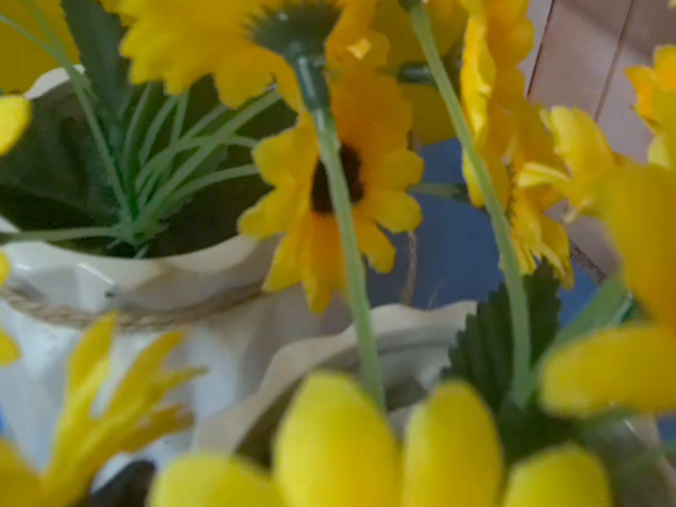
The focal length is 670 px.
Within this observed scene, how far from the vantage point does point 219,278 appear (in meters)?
0.141

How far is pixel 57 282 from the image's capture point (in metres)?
0.145

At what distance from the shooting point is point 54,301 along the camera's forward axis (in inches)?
5.85

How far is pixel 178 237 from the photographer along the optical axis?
0.154m

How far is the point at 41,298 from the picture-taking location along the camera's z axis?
0.150 metres

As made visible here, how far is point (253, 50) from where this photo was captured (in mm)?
89
